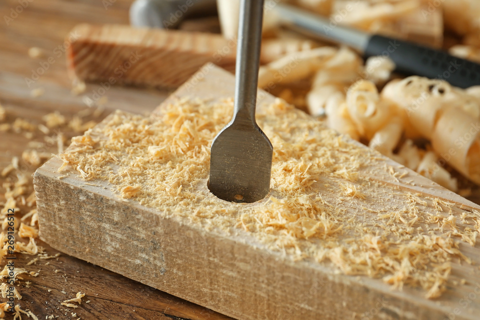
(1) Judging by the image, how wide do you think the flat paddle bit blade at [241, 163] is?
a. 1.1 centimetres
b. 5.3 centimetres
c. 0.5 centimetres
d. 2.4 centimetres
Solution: d
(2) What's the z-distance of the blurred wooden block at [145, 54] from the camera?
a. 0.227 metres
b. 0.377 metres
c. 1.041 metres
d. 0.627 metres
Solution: b
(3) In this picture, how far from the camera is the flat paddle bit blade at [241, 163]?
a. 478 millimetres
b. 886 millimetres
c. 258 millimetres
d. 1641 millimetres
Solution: c
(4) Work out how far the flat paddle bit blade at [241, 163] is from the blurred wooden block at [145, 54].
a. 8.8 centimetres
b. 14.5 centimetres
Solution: b
